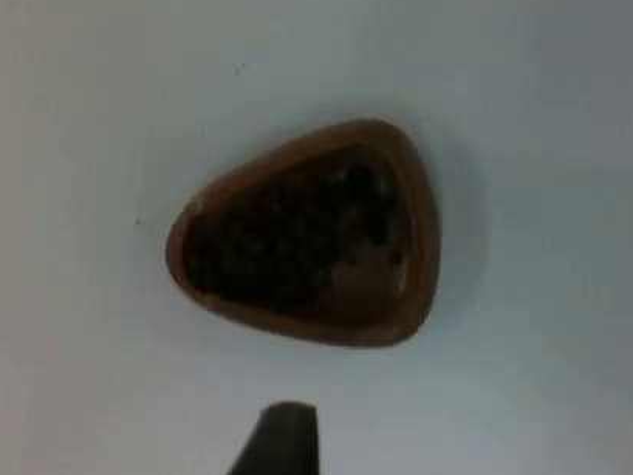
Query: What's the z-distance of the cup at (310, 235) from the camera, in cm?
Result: 33.0
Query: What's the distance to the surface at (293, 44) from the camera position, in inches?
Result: 13.4
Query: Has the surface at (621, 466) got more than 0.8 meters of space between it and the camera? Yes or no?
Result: No
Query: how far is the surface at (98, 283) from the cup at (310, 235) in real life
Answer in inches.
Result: 3.3
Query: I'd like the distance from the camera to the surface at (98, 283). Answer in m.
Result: 0.351
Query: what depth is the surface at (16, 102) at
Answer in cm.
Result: 35.8
